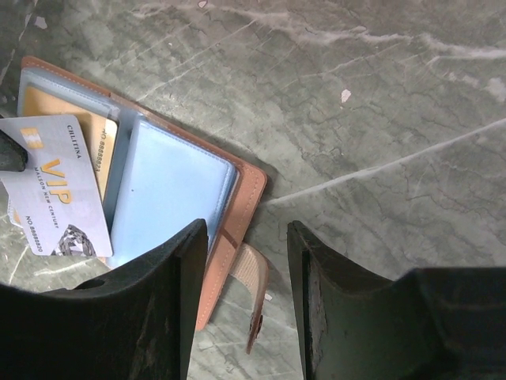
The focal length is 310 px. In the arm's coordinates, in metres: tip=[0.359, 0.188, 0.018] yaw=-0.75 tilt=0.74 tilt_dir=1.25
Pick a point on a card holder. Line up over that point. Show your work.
Card holder: at (238, 181)
Where the gripper would land: (258, 217)
Gap right in the picture ≈ -0.007 m
Gap up in the picture ≈ 0.019 m
Picture right, in the arm's axes = (cos(yaw), sin(yaw)) = (cos(-0.75), sin(-0.75)) = (0.732, -0.682)
Picture up, in the arm's axes = (-sin(yaw), cos(yaw)) = (0.682, 0.732)
Move = gap right × picture right + gap up × picture up = -0.007 × (0.732, -0.682) + 0.019 × (0.682, 0.732) = (0.008, 0.019) m
Goal = tip + move = (0.359, 0.188) + (0.008, 0.019) = (0.367, 0.207) m
Distance to move = √(0.008² + 0.019²) = 0.021 m
Lined up already (within 0.02 m)? 0.021 ≥ 0.02, so no
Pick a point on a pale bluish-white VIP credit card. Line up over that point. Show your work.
Pale bluish-white VIP credit card: at (55, 197)
Where the gripper would land: (258, 217)
Gap right in the picture ≈ -0.116 m
Gap up in the picture ≈ 0.004 m
Picture right, in the arm's axes = (cos(yaw), sin(yaw)) = (cos(-0.75), sin(-0.75)) = (0.732, -0.682)
Picture up, in the arm's axes = (-sin(yaw), cos(yaw)) = (0.682, 0.732)
Move = gap right × picture right + gap up × picture up = -0.116 × (0.732, -0.682) + 0.004 × (0.682, 0.732) = (-0.082, 0.082) m
Goal = tip + move = (0.359, 0.188) + (-0.082, 0.082) = (0.277, 0.270) m
Distance to move = √((-0.082)² + 0.082²) = 0.116 m
Lined up already (within 0.02 m)? 0.116 ≥ 0.02, so no
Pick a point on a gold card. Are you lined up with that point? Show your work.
Gold card: at (99, 130)
Where the gripper would land: (258, 217)
Gap right in the picture ≈ -0.083 m
Gap up in the picture ≈ 0.043 m
Picture right, in the arm's axes = (cos(yaw), sin(yaw)) = (cos(-0.75), sin(-0.75)) = (0.732, -0.682)
Picture up, in the arm's axes = (-sin(yaw), cos(yaw)) = (0.682, 0.732)
Move = gap right × picture right + gap up × picture up = -0.083 × (0.732, -0.682) + 0.043 × (0.682, 0.732) = (-0.031, 0.088) m
Goal = tip + move = (0.359, 0.188) + (-0.031, 0.088) = (0.328, 0.276) m
Distance to move = √((-0.031)² + 0.088²) = 0.093 m
Lined up (within 0.02 m)? 0.093 ≥ 0.02, so no
